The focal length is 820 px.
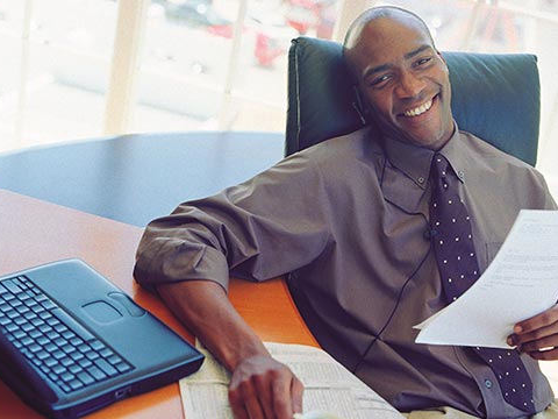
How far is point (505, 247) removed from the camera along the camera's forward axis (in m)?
1.11

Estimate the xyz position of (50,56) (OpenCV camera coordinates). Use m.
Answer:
(-0.84, -0.56, 3.06)

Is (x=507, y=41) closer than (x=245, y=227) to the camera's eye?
No

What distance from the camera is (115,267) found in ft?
4.18

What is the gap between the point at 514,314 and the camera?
49.7 inches

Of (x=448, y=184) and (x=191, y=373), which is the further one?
(x=448, y=184)

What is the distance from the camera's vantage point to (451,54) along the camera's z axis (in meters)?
1.83

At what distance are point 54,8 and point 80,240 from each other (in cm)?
191

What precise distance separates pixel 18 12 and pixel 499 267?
7.92ft

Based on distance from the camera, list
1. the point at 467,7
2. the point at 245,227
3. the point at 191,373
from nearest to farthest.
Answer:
1. the point at 191,373
2. the point at 245,227
3. the point at 467,7

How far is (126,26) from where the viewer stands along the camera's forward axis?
9.29 feet

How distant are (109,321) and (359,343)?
0.50 metres

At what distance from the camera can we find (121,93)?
293 centimetres

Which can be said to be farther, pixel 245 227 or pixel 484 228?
pixel 484 228

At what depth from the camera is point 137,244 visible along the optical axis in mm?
1364

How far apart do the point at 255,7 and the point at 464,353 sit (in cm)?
167

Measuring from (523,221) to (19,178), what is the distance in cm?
101

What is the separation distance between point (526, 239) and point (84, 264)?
628mm

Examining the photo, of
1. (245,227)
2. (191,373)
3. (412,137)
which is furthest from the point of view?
(412,137)

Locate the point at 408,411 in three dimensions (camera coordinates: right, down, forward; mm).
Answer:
(218, 339, 1378)

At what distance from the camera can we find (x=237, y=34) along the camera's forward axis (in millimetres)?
2795

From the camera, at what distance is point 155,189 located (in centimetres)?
182

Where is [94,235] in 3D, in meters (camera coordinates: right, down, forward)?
(-0.30, 0.04, 1.36)
